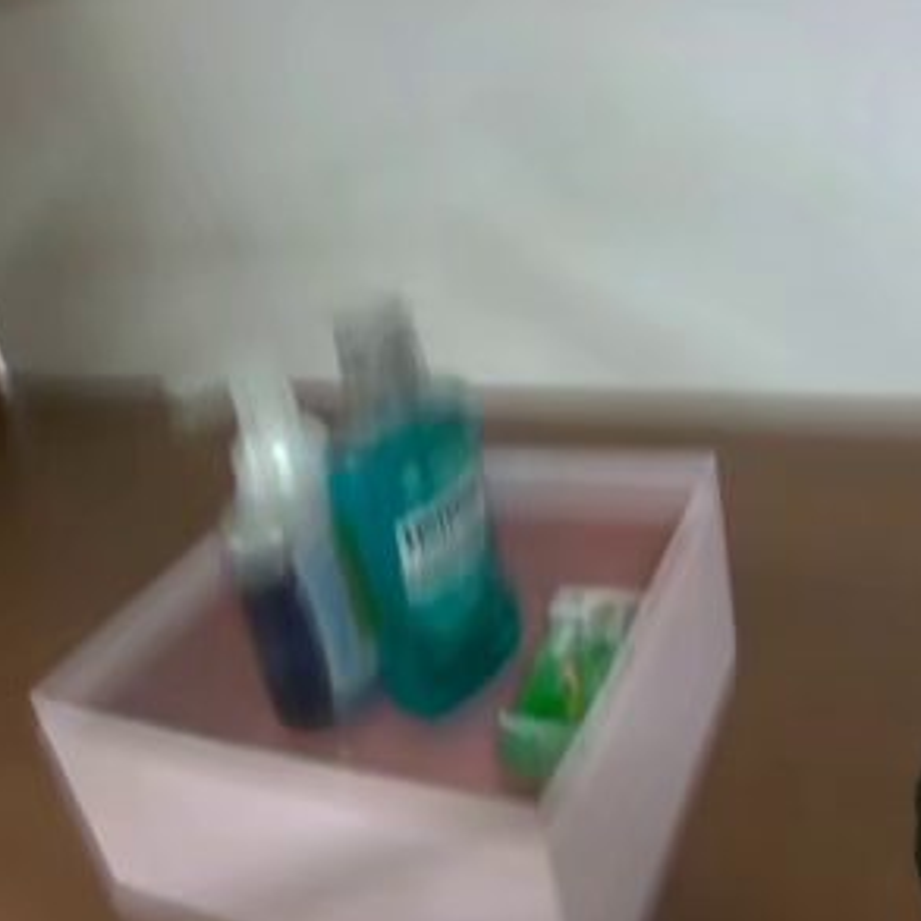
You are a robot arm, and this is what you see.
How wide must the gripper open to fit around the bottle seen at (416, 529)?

6.1 cm

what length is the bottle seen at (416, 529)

17.2 cm

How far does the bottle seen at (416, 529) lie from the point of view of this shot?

40.1 cm

